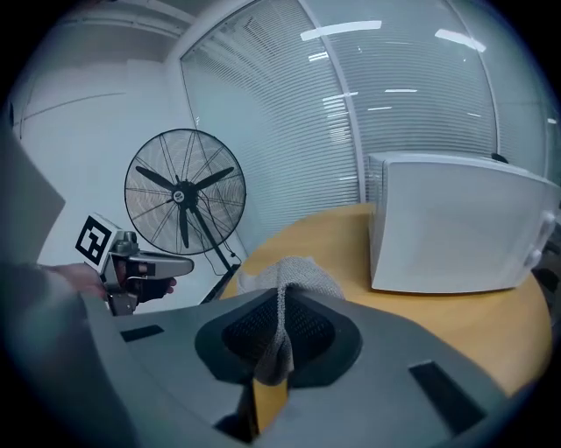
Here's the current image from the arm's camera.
Find the cloth. Give the pixel, then the depth in cm.

(294, 279), 9.9 centimeters

Distance of the point at (191, 169) from camera < 30 centimeters?

nope

the depth at the point at (231, 115)?

The point at (231, 115) is at a depth of 73.6 centimeters.

